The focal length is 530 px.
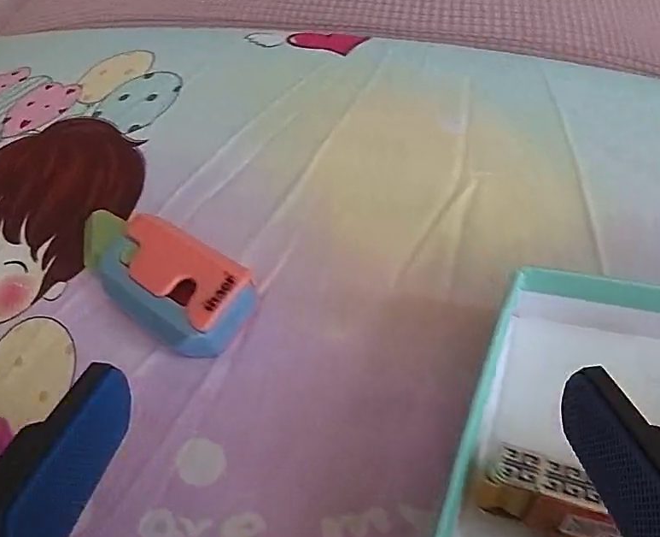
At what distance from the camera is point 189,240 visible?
21.5 cm

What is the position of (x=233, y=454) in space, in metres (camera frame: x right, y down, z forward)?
(-0.035, 0.069, 0.183)

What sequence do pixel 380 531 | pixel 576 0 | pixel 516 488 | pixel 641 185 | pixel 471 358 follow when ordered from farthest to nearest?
pixel 576 0 → pixel 641 185 → pixel 471 358 → pixel 380 531 → pixel 516 488

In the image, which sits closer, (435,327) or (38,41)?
(435,327)

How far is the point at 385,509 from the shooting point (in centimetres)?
16.5

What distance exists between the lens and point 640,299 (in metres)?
0.16

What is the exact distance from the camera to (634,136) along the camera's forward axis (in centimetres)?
23.2

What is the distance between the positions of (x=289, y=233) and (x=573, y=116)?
15.9 cm

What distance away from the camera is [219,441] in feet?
0.61

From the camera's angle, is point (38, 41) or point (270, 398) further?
point (38, 41)

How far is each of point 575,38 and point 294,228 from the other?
0.24 meters

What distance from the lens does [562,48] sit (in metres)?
0.30

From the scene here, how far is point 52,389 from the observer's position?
0.21 meters

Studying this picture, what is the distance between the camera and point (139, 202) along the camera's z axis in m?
0.25

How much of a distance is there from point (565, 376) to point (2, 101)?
16.02 inches

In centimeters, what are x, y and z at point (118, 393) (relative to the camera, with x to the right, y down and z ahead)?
(-4.6, 2.8, 10.5)

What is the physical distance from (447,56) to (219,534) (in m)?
0.28

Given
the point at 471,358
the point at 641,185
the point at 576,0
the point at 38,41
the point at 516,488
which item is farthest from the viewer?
the point at 38,41

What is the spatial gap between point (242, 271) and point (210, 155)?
0.09 m

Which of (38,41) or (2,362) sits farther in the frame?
(38,41)

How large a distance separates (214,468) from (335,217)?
0.12 meters

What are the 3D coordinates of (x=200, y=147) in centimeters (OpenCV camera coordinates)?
(-7.0, -6.3, 26.9)

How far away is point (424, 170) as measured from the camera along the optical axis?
238 millimetres
